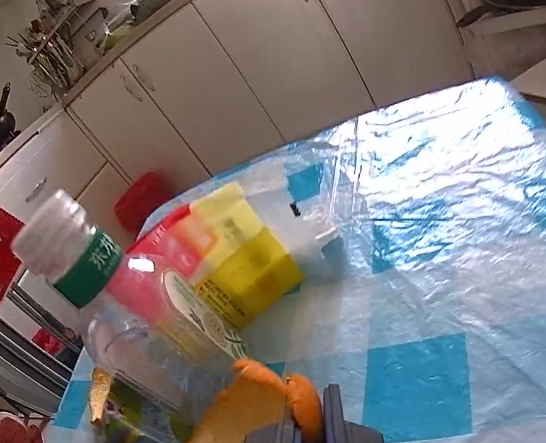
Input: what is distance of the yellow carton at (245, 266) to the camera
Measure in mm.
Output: Around 262 millimeters.
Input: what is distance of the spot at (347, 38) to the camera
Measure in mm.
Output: Around 1155 millimeters.
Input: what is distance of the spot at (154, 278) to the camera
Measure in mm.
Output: Around 195 millimeters.
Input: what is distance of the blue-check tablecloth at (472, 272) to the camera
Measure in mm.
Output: Around 199 millimeters.
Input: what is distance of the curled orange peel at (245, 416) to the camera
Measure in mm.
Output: Around 132 millimeters.
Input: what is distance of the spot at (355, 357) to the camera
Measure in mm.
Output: Around 202 millimeters.
